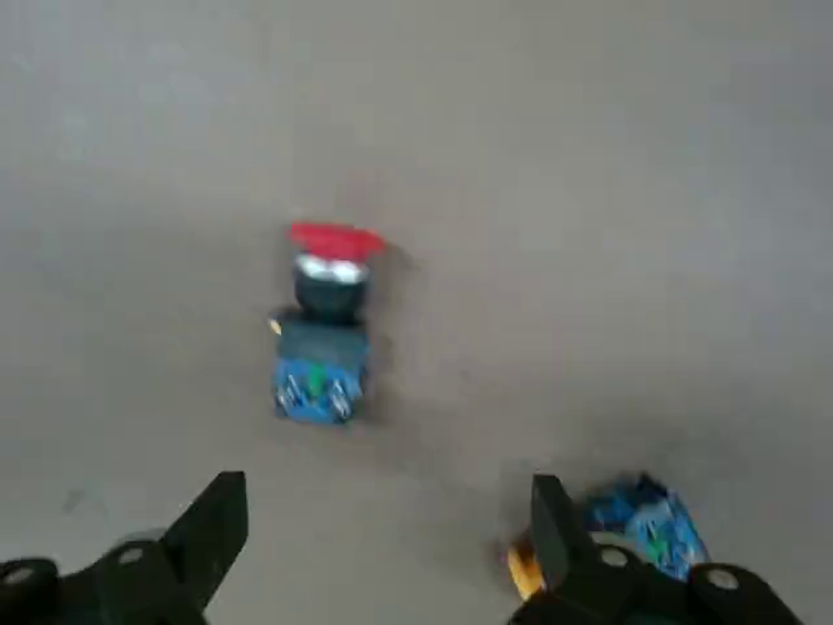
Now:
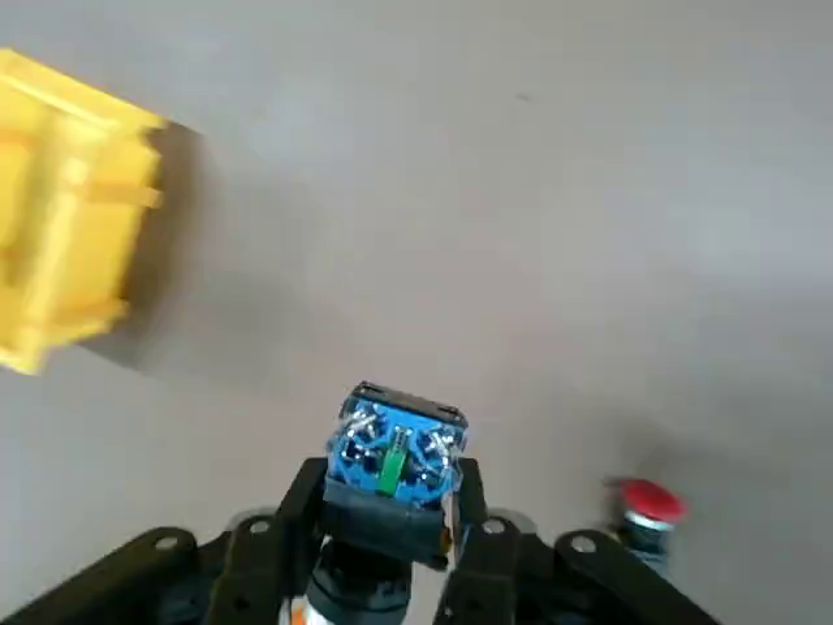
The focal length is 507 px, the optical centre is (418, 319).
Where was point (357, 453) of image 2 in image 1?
moved
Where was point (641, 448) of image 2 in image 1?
[275, 135]
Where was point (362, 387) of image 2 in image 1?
moved
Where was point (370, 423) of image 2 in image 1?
moved
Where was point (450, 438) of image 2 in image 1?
moved
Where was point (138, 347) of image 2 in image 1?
out of view
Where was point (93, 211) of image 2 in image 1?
out of view
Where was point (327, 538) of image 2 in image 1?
on the gripper
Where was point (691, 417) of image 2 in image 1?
[352, 71]
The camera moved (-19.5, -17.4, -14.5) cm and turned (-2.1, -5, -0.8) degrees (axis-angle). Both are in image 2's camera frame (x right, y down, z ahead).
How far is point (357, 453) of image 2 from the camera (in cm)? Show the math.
Match in image 1: it moved, so can't triangulate
Depth by eye ≈ 12.8 cm
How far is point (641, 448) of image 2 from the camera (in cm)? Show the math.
Match in image 1: (275, 135)
Lens distortion: small
With the camera's turn undone = (275, 135) rotated by (2.1, 5, 0.8) degrees = (323, 116)
Shift in y = 116 - 448 = -332 px
Pixels from centre = 116 - 319 = -203 px
Depth = (focal length * move down - pixels from centre * move ahead) / shift = (507 * (-17.4) - (-203) * (-14.5)) / (-332) = (-8821.8 - 2943.5) / (-332) = -11765.3 / (-332) = 35.4 cm
